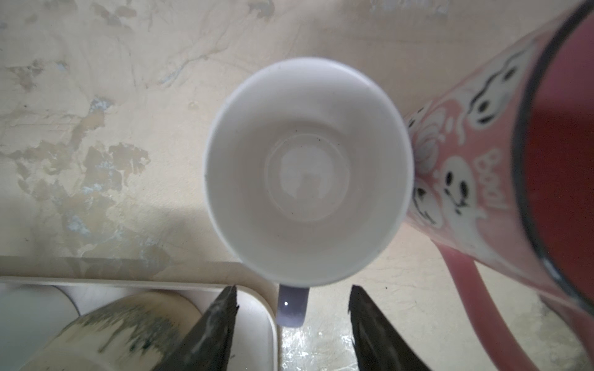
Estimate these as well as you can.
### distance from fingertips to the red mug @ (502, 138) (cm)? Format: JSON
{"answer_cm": 9.1}

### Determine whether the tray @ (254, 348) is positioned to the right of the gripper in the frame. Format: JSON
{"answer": false}

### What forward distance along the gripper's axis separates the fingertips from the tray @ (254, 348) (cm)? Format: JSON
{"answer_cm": 3.6}

